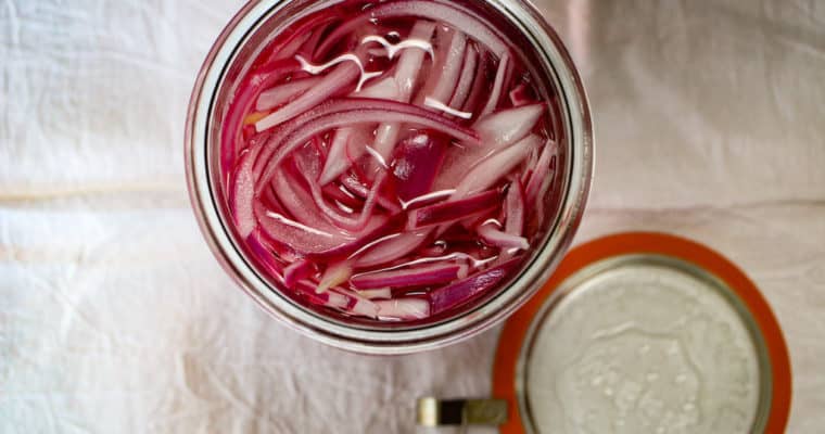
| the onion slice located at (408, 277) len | 2.9 cm |
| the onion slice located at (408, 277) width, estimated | 0.5 cm |
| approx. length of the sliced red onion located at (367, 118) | 5.0 cm |
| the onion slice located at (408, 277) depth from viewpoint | 28.0 cm |
